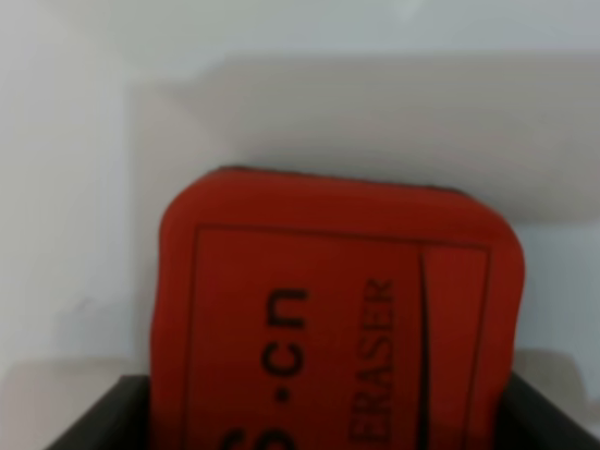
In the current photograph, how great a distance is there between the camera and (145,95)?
0.389ft

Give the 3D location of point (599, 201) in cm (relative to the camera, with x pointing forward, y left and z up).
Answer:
(12.2, -5.5, 0.4)

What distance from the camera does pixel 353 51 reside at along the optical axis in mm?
117

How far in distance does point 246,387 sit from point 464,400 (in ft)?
0.11

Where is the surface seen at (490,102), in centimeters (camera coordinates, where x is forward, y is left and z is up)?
(11.8, -3.4, 2.2)

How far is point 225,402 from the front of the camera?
0.10m

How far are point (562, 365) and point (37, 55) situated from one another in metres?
0.11

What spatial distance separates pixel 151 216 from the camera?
124mm

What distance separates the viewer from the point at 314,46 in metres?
0.12

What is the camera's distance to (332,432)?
10.3 cm

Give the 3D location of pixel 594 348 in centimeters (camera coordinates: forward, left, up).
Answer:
(12.9, -5.7, -2.4)

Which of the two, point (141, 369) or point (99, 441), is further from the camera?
point (141, 369)

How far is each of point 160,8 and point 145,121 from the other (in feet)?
0.06

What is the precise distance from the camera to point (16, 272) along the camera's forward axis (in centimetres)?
12.6

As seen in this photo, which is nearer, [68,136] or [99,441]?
[99,441]

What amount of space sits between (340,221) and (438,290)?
18mm

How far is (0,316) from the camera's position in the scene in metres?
0.13

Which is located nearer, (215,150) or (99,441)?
(99,441)

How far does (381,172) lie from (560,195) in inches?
1.29

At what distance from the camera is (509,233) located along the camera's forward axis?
0.10 m

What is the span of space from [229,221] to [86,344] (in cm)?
5.0
